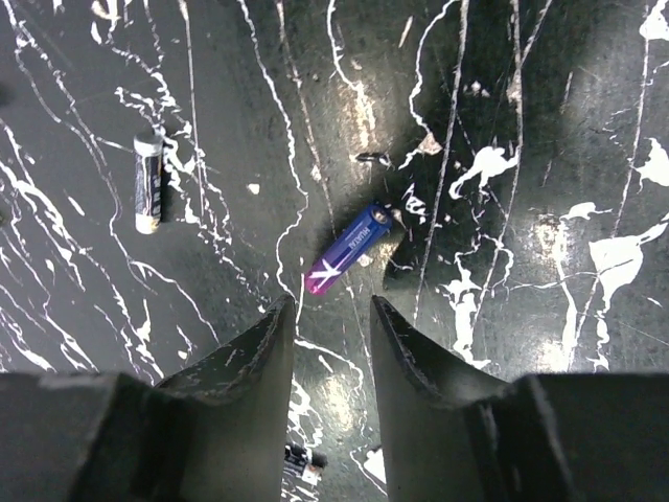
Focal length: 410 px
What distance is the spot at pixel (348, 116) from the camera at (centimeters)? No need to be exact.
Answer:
About 13 cm.
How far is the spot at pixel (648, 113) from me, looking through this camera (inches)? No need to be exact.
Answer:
Roughly 4 in.
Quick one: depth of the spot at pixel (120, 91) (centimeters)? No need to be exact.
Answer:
Maybe 15 cm.
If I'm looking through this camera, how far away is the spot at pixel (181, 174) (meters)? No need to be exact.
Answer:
Roughly 0.16 m from the viewpoint.
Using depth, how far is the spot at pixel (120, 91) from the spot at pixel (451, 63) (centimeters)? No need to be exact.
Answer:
It's about 12 cm.
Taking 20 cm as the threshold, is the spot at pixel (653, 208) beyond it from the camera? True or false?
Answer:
False
